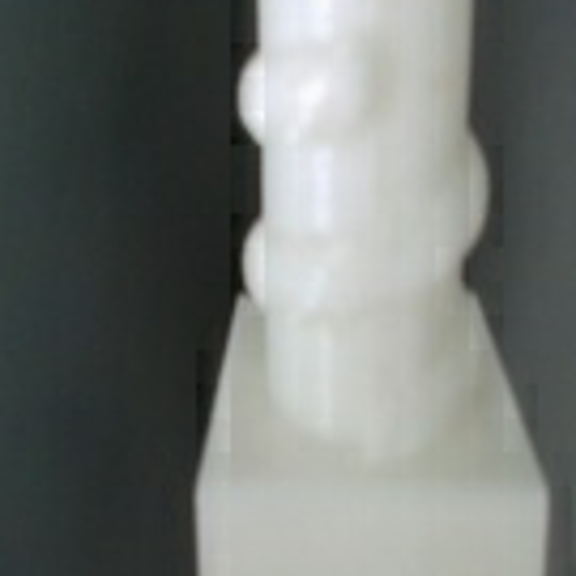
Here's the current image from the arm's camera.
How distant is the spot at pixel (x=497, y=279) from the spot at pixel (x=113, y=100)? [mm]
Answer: Around 74 millimetres.
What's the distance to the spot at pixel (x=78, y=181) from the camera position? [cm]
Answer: I'd say 12.6 centimetres.
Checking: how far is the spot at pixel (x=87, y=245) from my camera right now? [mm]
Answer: Somewhere near 128 millimetres.
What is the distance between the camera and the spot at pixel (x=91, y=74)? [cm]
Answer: 12.4 centimetres.
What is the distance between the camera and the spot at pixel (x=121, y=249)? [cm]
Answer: 12.8 centimetres or so.
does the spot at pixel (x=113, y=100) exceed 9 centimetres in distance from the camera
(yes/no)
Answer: yes
